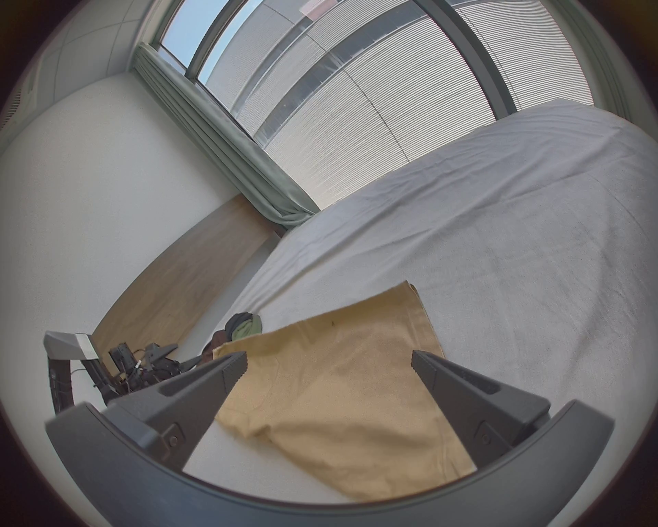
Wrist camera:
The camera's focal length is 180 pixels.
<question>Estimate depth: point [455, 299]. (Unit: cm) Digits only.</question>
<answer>19.1</answer>
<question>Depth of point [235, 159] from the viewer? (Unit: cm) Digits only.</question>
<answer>101.6</answer>
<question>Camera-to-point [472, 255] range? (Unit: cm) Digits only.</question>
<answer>21.3</answer>
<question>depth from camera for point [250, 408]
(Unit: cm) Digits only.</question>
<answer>22.1</answer>
